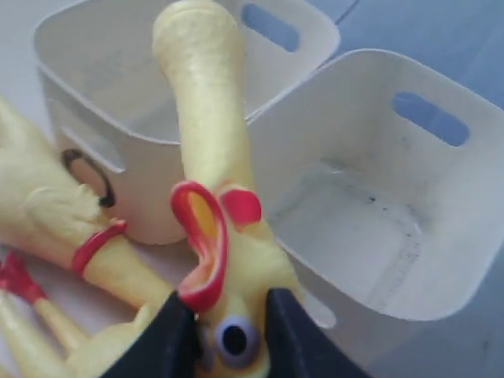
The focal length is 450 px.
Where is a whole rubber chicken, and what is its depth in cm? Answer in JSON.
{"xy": [22, 195], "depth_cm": 32.6}
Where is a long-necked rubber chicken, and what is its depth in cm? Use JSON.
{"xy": [198, 46], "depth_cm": 14.3}
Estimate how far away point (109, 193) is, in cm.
35.4
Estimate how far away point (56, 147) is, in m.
0.360
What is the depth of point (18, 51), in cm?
53.6
